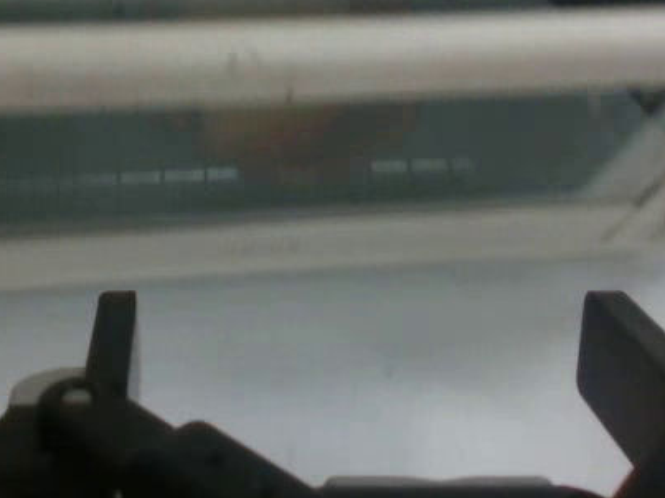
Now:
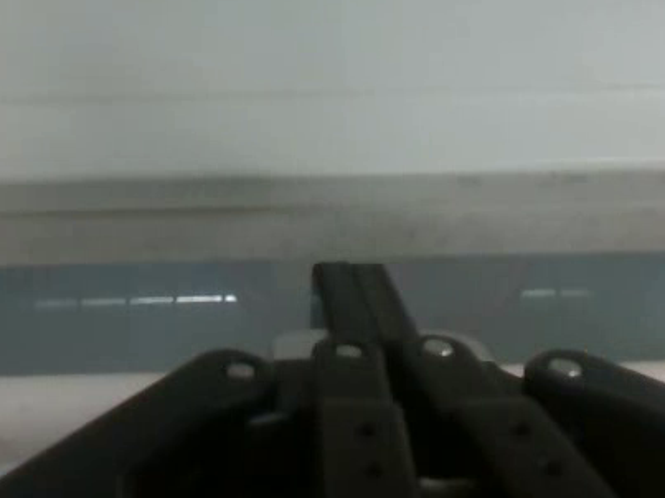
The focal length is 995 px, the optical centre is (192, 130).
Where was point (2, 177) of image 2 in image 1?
out of view
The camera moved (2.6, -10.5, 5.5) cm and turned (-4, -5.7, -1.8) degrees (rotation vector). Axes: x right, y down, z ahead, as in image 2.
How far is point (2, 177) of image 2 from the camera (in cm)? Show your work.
In image 1: out of view, so can't triangulate
Depth ~ 22.8 cm
